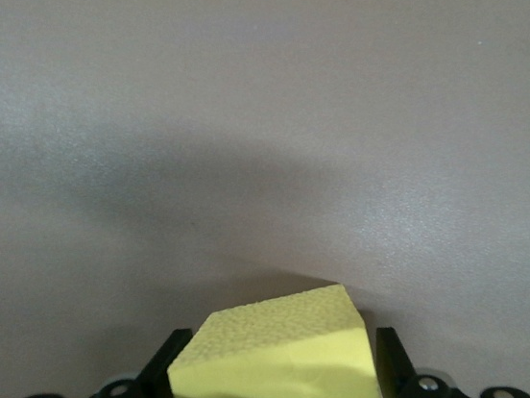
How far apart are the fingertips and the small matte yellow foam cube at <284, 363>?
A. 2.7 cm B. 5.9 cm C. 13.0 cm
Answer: B. 5.9 cm
